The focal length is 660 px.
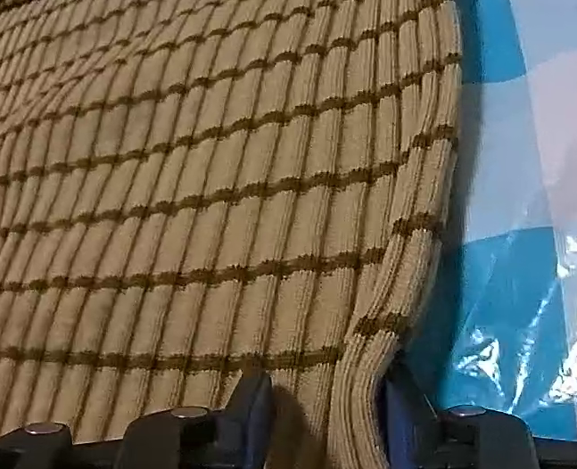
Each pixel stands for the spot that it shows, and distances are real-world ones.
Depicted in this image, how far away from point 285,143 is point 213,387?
0.083 m

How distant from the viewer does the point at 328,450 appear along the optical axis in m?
0.131

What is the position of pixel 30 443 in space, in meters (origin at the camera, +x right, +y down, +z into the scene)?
(-0.035, 0.028, 0.081)

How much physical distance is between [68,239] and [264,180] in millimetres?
82

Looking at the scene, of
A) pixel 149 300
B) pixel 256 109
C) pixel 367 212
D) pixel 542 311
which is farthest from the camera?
pixel 256 109

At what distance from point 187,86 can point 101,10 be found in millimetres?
112

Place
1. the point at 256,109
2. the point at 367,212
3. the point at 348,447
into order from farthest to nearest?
the point at 256,109 > the point at 367,212 > the point at 348,447

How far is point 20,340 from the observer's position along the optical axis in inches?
8.63

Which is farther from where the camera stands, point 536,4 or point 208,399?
point 536,4

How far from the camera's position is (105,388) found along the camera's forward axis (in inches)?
6.93

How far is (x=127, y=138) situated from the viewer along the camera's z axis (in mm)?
250

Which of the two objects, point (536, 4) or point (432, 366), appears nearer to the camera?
point (432, 366)

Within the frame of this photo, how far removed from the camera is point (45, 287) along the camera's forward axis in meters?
0.229

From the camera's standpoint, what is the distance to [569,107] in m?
0.178

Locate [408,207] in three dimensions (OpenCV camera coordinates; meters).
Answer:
(0.030, -0.007, 0.165)

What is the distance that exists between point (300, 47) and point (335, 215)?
7.6cm

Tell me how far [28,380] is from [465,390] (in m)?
0.132

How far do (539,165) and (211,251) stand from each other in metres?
0.098

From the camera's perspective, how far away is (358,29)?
220 mm

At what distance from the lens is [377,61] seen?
207mm

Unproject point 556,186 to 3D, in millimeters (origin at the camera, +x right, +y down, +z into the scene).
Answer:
(71, -13, 167)

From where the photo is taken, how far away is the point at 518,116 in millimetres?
184

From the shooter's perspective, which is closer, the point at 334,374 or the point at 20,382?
the point at 334,374
